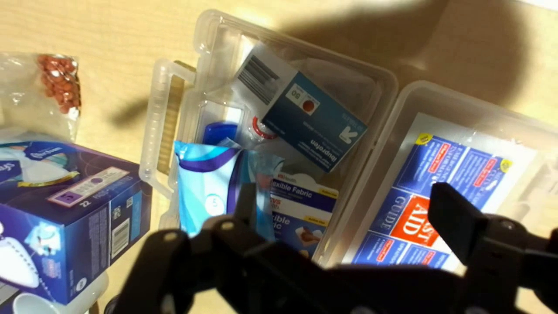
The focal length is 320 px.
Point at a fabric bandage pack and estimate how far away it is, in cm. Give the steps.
Location: (301, 213)
Edge pixels: (271, 197), (327, 226)
Size in the image = √((327 − 271)² + (226 − 197)²) = 63 px
Physical size ≈ 5.9 cm
Depth = focal length × physical size ÷ size in the image = 320 × 5.9 ÷ 63 = 30.0 cm
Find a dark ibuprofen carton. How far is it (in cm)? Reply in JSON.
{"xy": [316, 120], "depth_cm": 26.1}
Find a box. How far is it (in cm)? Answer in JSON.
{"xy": [388, 78], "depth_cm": 25.2}
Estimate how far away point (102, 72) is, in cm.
36.6
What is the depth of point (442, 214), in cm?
14.6
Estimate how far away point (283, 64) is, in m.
0.254
